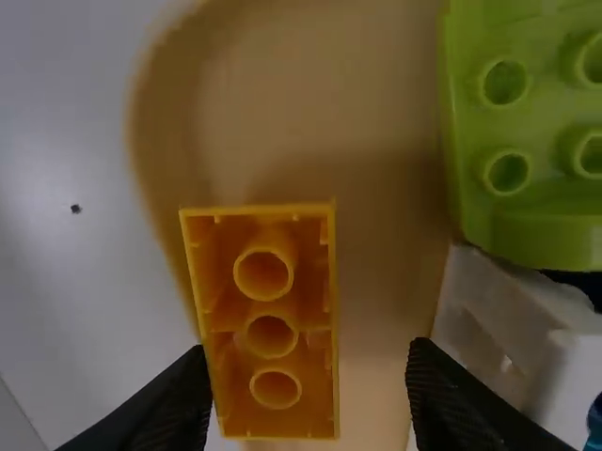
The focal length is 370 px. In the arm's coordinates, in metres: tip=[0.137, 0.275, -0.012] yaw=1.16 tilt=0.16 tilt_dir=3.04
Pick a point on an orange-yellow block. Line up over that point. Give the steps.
Orange-yellow block: at (261, 262)
Where the gripper would land: (311, 359)
Error right in the picture ~ -0.012 m
Error up in the picture ~ 0.027 m
Picture right, in the arm's axes = (cos(yaw), sin(yaw)) = (cos(1.16), sin(1.16)) = (0.399, 0.917)
Picture up, in the arm's axes = (-sin(yaw), cos(yaw)) = (-0.917, 0.399)
Move = error right * picture right + error up * picture up = -0.012 * (0.399, 0.917) + 0.027 * (-0.917, 0.399) = (-0.030, 0.000) m
Target = tip + move = (0.137, 0.275) + (-0.030, 0.000) = (0.107, 0.275) m
Length of the move = sqrt((-0.030)**2 + 0.000**2) = 0.030 m
Lined up before moving (within 0.02 m)? 0.030 >= 0.02, so no
